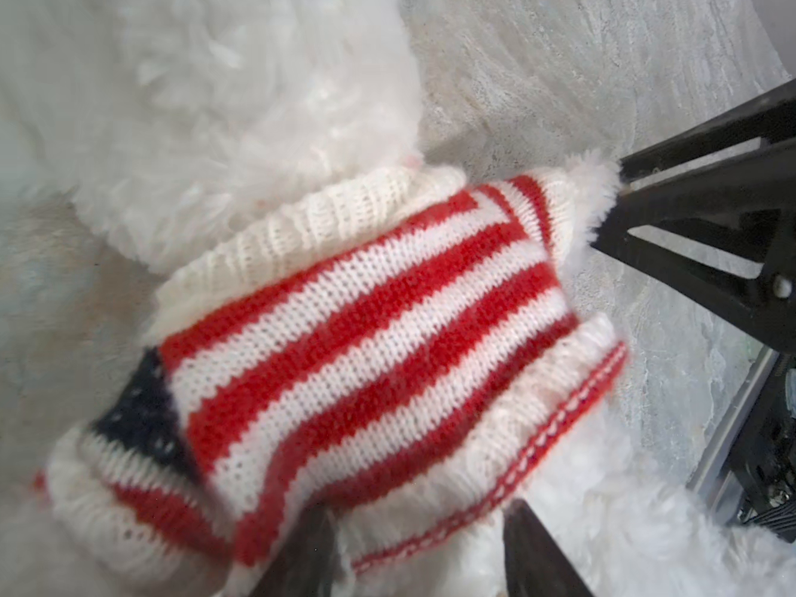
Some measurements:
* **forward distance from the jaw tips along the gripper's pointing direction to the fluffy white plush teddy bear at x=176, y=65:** 0.029 meters.
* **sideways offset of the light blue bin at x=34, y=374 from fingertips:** No light blue bin in view.
